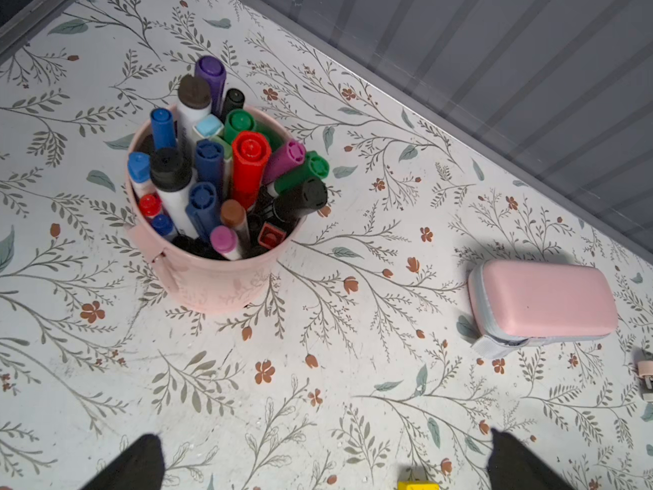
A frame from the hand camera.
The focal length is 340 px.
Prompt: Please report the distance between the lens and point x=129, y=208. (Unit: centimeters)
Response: 26.2 centimeters.

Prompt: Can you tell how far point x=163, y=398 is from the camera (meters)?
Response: 0.225 meters.

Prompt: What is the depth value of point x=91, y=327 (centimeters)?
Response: 22.6 centimeters.

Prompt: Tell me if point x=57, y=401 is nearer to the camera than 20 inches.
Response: Yes.

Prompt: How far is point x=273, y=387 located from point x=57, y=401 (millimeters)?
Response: 137 millimeters.

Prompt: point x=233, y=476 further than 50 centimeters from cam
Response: No.

